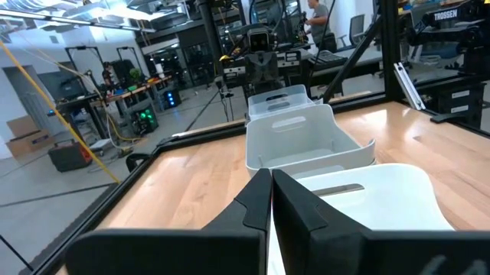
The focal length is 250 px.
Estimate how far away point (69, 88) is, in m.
3.860
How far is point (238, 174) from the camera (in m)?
0.528
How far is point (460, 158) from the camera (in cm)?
39.3
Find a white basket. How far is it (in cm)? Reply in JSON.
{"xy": [269, 103], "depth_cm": 60.9}
